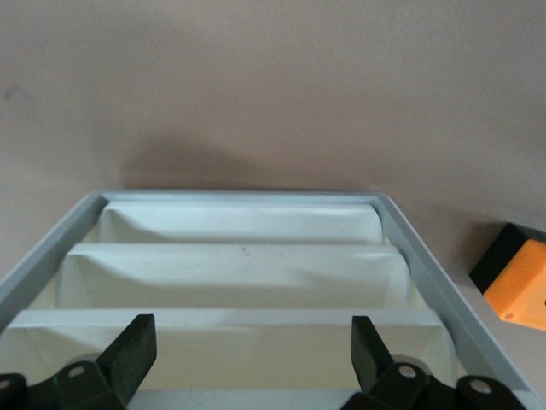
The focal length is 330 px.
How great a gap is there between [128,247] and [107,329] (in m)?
0.079

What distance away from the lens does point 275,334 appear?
19.0 centimetres

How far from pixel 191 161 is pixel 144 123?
5.2 centimetres

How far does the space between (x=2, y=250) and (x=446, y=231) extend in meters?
0.481

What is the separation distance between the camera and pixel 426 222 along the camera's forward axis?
1.111ft

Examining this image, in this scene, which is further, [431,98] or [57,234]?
[431,98]

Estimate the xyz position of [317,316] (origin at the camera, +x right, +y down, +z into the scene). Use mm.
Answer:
(25, 63, 193)

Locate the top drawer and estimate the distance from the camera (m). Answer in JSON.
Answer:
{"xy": [248, 322], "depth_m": 0.189}

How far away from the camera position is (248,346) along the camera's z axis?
195 millimetres

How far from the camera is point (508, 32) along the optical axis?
0.255 meters

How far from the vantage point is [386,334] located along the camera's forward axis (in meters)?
0.188

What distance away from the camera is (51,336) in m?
0.189

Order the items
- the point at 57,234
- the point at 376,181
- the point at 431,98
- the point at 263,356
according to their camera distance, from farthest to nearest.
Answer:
the point at 376,181 → the point at 431,98 → the point at 57,234 → the point at 263,356

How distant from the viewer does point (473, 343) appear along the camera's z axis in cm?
16.6

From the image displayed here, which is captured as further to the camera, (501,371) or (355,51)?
(355,51)

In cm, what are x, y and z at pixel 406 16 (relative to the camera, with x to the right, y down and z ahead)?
(10.0, -14.7, 25.1)

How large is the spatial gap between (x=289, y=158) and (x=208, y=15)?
0.435 feet

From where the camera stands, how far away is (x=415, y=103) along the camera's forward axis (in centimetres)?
28.2
